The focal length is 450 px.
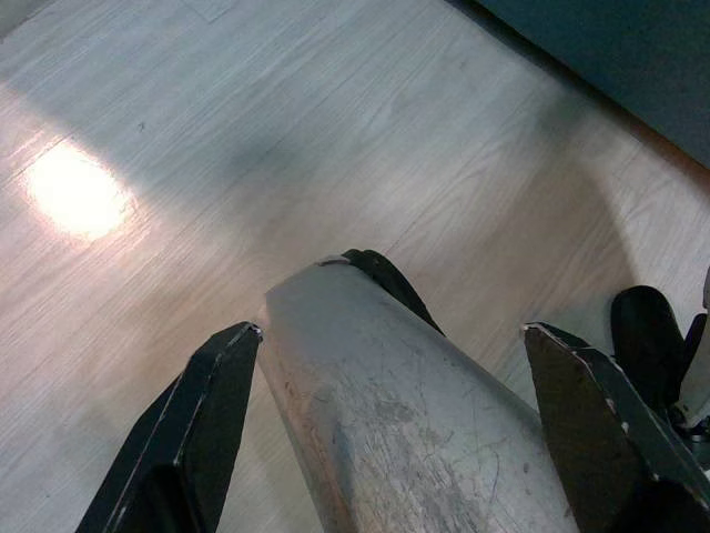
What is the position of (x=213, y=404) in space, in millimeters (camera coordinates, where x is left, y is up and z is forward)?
(26, -24, 79)

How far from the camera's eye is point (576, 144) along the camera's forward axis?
570mm

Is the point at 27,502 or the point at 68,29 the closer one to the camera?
the point at 27,502

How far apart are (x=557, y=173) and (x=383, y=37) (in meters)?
0.28

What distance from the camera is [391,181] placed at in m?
0.53

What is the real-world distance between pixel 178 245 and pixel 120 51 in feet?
0.85

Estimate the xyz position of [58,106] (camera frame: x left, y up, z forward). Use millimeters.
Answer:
(348, 186, 518)

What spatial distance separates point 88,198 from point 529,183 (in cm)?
51.3

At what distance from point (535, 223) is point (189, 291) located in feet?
1.33

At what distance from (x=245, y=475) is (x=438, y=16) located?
0.60 meters

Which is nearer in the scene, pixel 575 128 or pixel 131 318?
pixel 131 318

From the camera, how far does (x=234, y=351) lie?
94 millimetres

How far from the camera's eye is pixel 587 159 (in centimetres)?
56.7

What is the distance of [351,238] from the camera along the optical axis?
51.4 centimetres

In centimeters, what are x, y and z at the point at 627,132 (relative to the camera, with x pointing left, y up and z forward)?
(-34.9, 17.4, 58.0)

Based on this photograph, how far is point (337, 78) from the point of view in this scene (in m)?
0.56

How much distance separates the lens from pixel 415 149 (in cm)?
54.5

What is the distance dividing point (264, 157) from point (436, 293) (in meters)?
0.25

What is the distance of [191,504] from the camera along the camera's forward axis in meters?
0.07

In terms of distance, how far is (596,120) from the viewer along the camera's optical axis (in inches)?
22.87

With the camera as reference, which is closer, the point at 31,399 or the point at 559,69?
the point at 31,399
